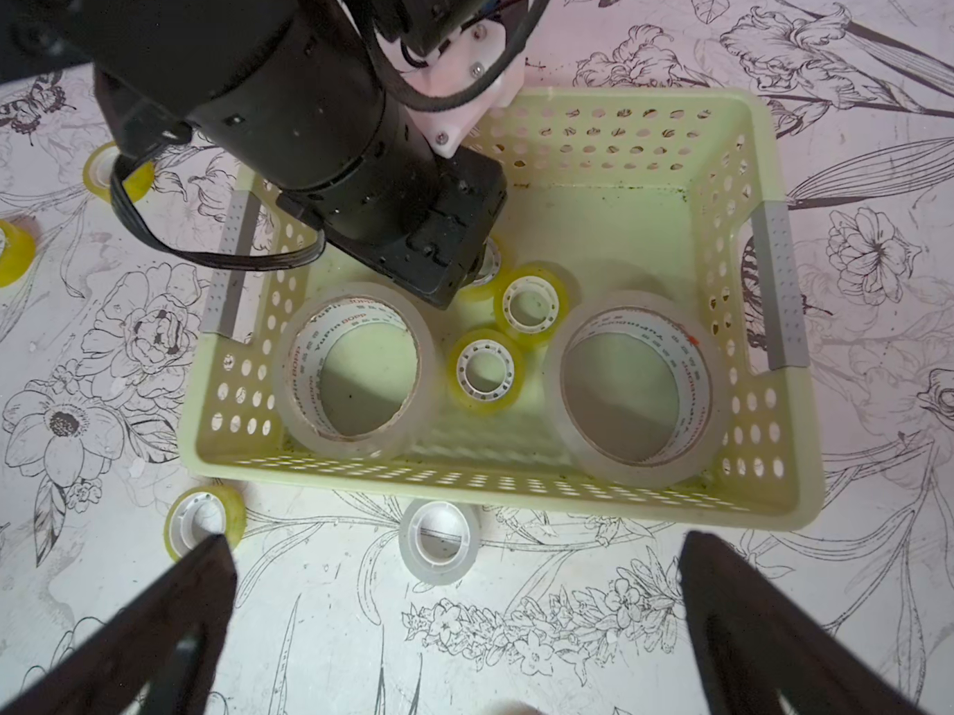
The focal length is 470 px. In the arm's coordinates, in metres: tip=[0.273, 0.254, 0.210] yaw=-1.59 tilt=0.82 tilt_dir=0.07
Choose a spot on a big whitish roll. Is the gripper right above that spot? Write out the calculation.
Big whitish roll: at (361, 304)
Spot straight below the gripper: (494, 513)
Error right in the picture ≈ -0.079 m
Error up in the picture ≈ 0.114 m
Picture right, in the arm's axes = (cos(yaw), sin(yaw)) = (cos(-1.59), sin(-1.59)) = (-0.019, -1.000)
Picture up, in the arm's axes = (-sin(yaw), cos(yaw)) = (1.000, -0.019)
Move = error right × picture right + error up × picture up = -0.079 × (-0.019, -1.000) + 0.114 × (1.000, -0.019) = (0.116, 0.077) m
New position = tip + move = (0.273, 0.254) + (0.116, 0.077) = (0.389, 0.331) m
Distance to move = √(0.116² + 0.077²) = 0.139 m
Lined up (within 0.02 m)? 0.139 ≥ 0.02, so no
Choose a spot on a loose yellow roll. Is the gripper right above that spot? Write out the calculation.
Loose yellow roll: at (205, 519)
Spot straight below the gripper: (494, 513)
Error right in the picture ≈ -0.185 m
Error up in the picture ≈ -0.006 m
Picture right, in the arm's axes = (cos(yaw), sin(yaw)) = (cos(-1.59), sin(-1.59)) = (-0.019, -1.000)
Picture up, in the arm's axes = (-sin(yaw), cos(yaw)) = (1.000, -0.019)
Move = error right × picture right + error up × picture up = -0.185 × (-0.019, -1.000) + (-0.006) × (1.000, -0.019) = (-0.002, 0.185) m
New position = tip + move = (0.273, 0.254) + (-0.002, 0.185) = (0.271, 0.439) m
Distance to move = √((-0.002)² + 0.185²) = 0.185 m
Lined up (within 0.02 m)? 0.185 ≥ 0.02, so no
